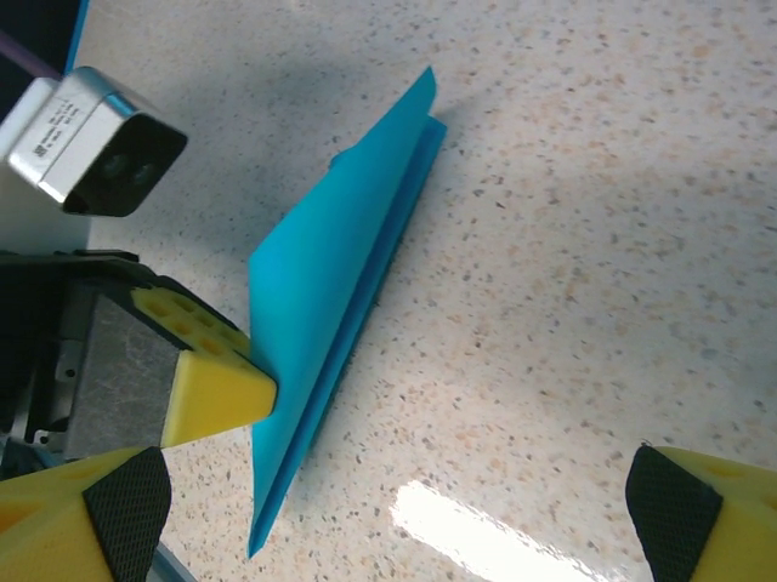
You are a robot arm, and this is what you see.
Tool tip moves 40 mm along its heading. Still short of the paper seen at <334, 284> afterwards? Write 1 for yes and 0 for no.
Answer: 1
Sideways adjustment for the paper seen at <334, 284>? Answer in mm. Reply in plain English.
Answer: The sideways correction needed to align the end effector with the paper seen at <334, 284> is 23 mm to the left.
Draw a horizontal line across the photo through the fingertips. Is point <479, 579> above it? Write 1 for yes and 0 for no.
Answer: 0.
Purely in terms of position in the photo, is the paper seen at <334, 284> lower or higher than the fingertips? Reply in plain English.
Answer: In the photo, the paper seen at <334, 284> appears higher than the fingertips.
